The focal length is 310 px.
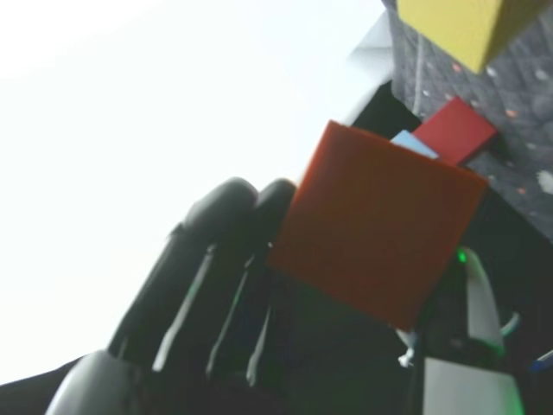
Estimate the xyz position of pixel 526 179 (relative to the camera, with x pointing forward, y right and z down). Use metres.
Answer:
(0.246, 0.208, -0.049)

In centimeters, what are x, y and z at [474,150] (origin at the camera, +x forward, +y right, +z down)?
(25.0, 16.4, -7.3)

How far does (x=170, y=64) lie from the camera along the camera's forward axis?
1.428 feet

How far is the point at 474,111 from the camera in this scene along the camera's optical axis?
0.789 ft

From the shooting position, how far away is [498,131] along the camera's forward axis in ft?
0.762

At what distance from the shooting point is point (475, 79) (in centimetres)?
20.6

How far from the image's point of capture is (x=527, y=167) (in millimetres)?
232

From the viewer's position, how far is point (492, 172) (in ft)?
0.980

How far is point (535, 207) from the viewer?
26.5 centimetres

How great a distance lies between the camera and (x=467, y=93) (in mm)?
230

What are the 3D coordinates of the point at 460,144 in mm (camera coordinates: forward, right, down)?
(254, 155, -80)

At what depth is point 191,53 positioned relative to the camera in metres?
0.433
